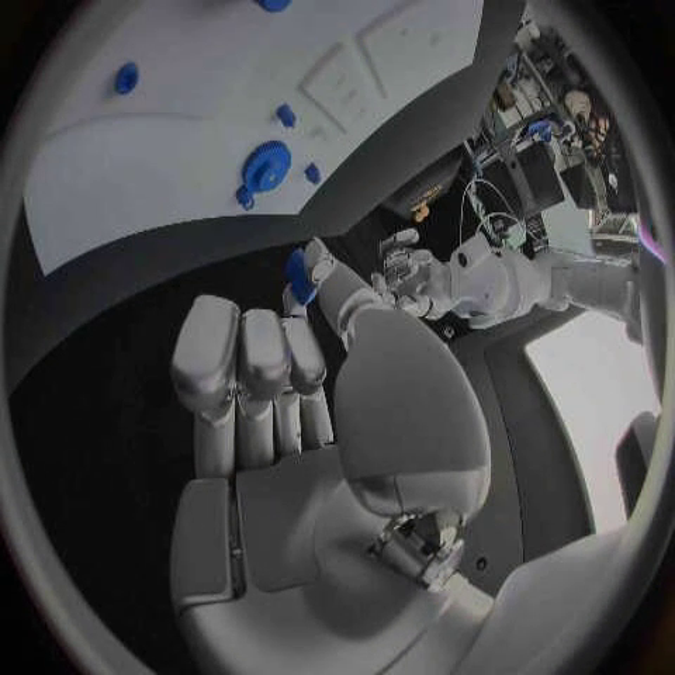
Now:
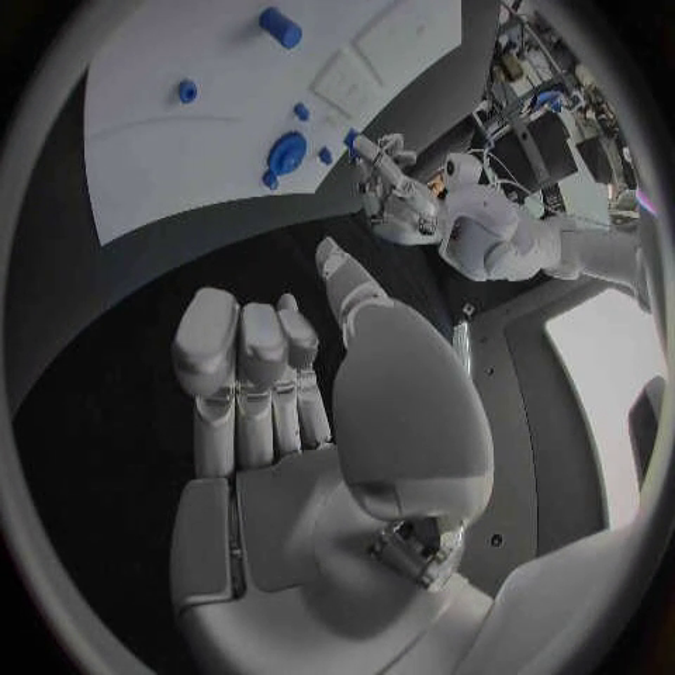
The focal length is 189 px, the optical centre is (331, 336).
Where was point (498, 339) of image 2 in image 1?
[478, 362]
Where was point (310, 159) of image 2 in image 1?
[294, 176]
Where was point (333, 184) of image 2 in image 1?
[319, 206]
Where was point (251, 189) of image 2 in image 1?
[221, 207]
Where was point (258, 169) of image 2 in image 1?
[230, 184]
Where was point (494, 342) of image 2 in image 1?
[474, 365]
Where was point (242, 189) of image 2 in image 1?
[210, 207]
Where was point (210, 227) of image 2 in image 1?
[173, 249]
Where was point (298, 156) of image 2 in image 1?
[280, 171]
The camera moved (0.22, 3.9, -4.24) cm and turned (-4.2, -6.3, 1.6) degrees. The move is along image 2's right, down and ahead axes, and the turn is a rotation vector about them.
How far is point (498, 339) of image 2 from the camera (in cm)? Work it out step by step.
In image 1: (478, 362)
Lens distortion: too large to triangulate
Depth ≈ 188.4 cm
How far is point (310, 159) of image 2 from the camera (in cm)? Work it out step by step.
In image 1: (294, 176)
Lens distortion: too large to triangulate
Depth ≈ 26.8 cm
